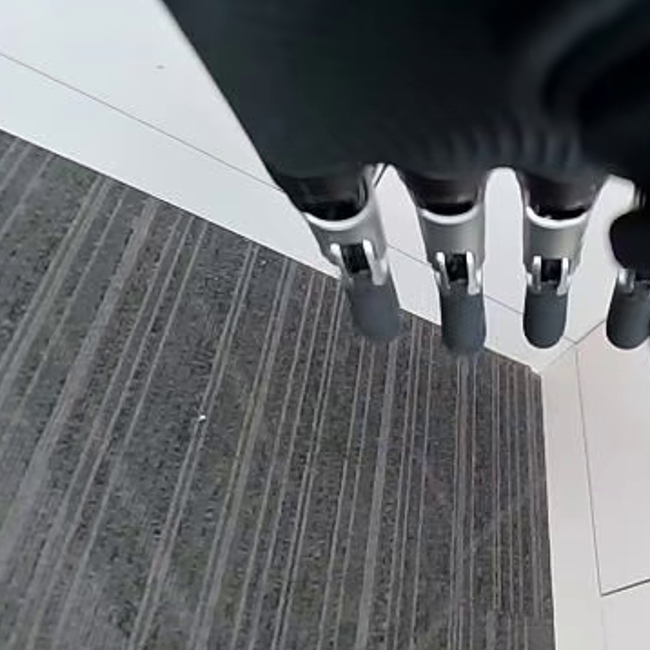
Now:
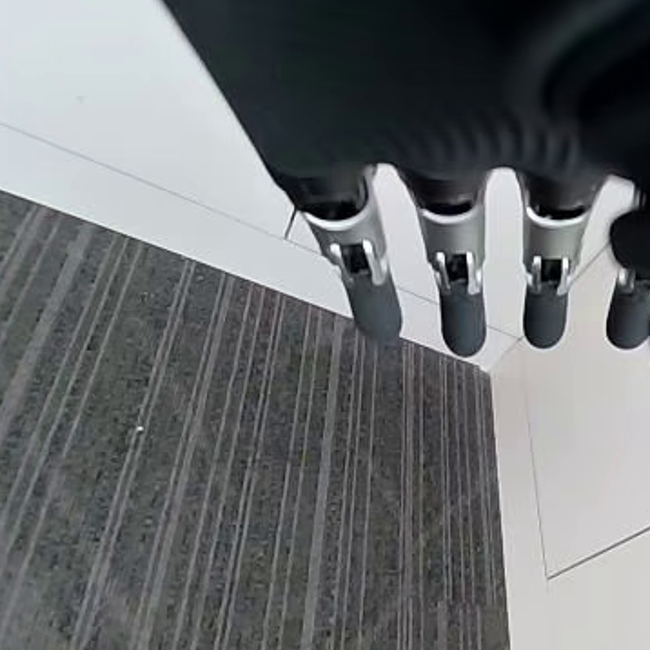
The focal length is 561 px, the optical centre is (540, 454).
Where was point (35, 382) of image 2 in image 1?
[98, 363]
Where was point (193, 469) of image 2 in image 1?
[254, 462]
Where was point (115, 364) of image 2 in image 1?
[178, 348]
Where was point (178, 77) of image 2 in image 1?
hidden
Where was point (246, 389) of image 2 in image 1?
[306, 381]
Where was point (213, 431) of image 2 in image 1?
[273, 423]
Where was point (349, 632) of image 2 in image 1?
[401, 639]
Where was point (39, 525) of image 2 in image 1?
[100, 515]
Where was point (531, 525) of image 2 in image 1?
[580, 536]
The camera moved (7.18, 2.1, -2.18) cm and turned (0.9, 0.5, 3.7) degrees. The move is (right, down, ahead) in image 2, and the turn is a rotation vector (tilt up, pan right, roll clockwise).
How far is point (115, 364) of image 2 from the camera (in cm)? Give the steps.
In image 1: (178, 348)
Lens distortion: small
Corrected for the turn = (178, 348) rotated by (-0.9, -0.5, -3.7) degrees = (166, 380)
Parallax in x = 166 - 115 = 51 px
Pixels from centre = 166 - 540 = -374 px
Depth = (focal length · move right - pixels from centre · move ahead) / parallax = (561 · 7.18 - (-374) · (-2.18)) / 51 = (4027.98 - 815.32) / 51 = 3212.66 / 51 = 63.0 cm
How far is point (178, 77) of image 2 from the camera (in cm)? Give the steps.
In image 1: hidden, so can't triangulate
Estimated depth ≈ 57.0 cm
